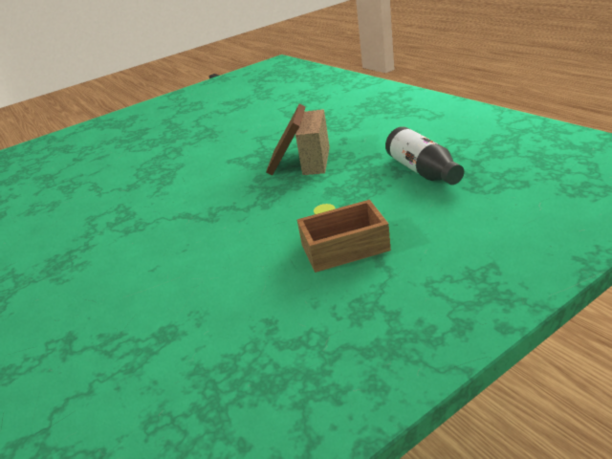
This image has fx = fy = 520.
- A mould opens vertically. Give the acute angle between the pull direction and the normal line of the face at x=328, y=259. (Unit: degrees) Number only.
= 90
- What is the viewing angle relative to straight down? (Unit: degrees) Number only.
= 57
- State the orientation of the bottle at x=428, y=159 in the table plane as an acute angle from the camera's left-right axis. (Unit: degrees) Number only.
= 66
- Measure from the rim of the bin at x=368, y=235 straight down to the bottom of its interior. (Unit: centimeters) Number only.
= 3.4
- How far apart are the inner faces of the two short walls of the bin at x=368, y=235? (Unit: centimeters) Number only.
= 8.6
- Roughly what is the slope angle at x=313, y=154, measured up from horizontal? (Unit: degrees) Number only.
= 90
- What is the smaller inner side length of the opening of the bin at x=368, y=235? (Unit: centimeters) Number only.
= 5.2
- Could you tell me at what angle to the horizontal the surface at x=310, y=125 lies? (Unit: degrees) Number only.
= 0
